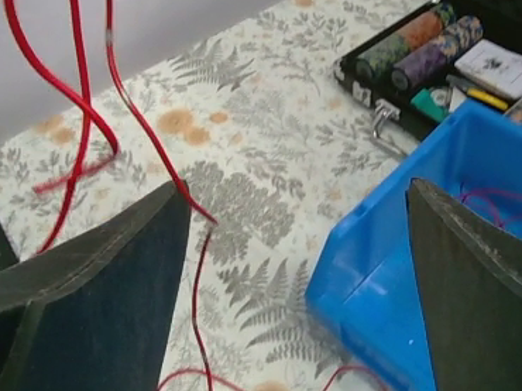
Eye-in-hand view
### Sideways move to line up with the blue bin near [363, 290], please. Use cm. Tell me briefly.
It's 5.8 cm right.

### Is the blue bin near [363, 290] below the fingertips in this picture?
Yes.

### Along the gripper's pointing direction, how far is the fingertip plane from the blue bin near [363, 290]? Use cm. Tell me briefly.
Approx. 13.3 cm.

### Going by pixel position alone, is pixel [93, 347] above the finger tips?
No.

